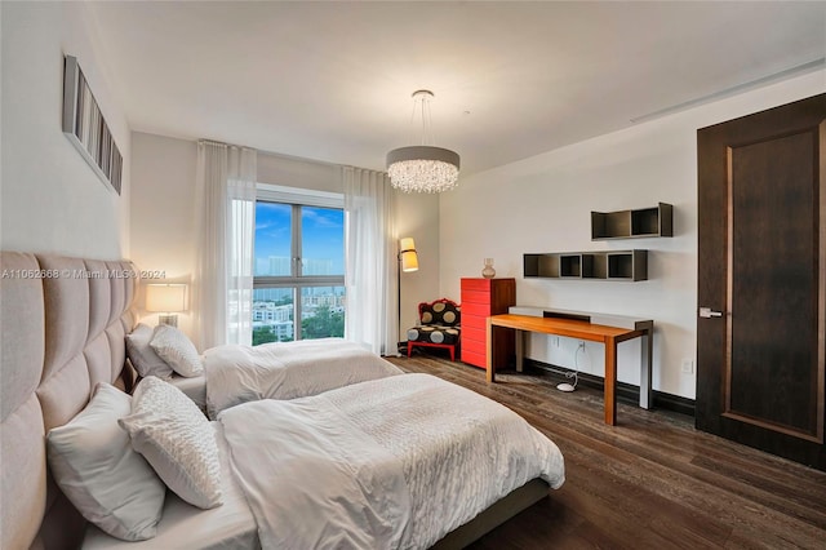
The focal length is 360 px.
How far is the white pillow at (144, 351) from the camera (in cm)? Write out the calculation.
Endpoints: (140, 323), (164, 378)
True size ≈ 39.8 cm
Apparent size = √((164 - 140)² + (378 - 323)²) = 60 px
Depth = focal length × true size / apparent size = 360 × 39.8 / 60 = 238.8 cm
